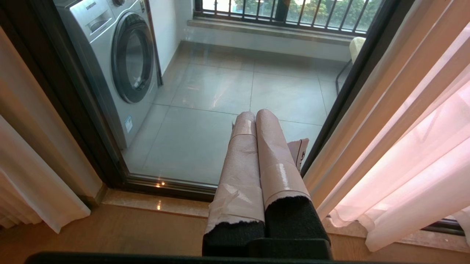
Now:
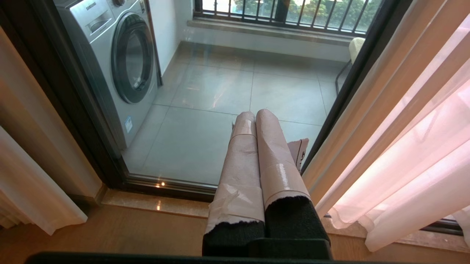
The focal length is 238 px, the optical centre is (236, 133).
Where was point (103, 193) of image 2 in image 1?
[103, 193]
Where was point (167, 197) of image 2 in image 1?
[167, 196]
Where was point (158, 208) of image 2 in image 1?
[158, 208]
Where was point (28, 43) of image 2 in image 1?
[28, 43]
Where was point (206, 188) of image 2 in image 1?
[206, 188]
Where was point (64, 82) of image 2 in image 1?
[64, 82]
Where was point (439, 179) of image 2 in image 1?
[439, 179]
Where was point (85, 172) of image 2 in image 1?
[85, 171]
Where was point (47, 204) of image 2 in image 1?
[47, 204]
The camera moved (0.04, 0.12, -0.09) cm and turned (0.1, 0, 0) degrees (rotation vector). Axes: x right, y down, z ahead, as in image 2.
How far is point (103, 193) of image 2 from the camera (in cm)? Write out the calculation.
In image 1: (103, 193)
Lens distortion: small
Without the rotation = (103, 193) rotated by (-0.1, 0, 0) degrees = (103, 193)
Parallax in x = 103 - 103 = 0 px, too small to triangulate
Depth ~ 106.9 cm
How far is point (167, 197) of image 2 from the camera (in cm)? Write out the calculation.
In image 1: (167, 196)
Lens distortion: small
Without the rotation = (167, 196) rotated by (-0.1, 0, 0) degrees = (167, 196)
Parallax in y = 196 - 197 = -1 px, too small to triangulate
Depth ~ 107.6 cm
